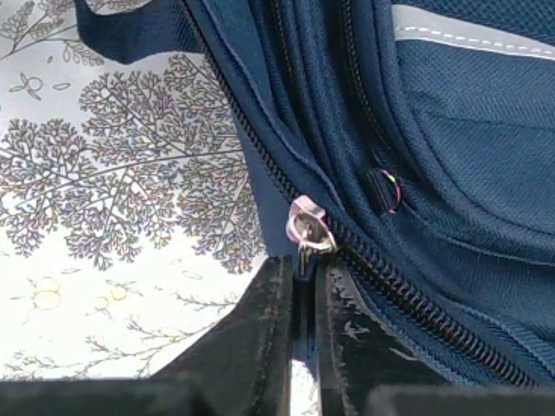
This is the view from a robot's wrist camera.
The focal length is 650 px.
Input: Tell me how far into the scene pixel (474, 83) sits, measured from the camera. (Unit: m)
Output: 0.154 meters from the camera.
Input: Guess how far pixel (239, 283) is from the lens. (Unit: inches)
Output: About 12.1 inches.
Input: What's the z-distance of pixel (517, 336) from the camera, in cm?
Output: That's 15.4 centimeters.
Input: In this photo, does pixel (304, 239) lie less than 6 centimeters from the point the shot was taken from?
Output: No
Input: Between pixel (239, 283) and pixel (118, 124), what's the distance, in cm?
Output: Approximately 9.0 centimeters.
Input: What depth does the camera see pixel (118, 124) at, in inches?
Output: About 11.2 inches.
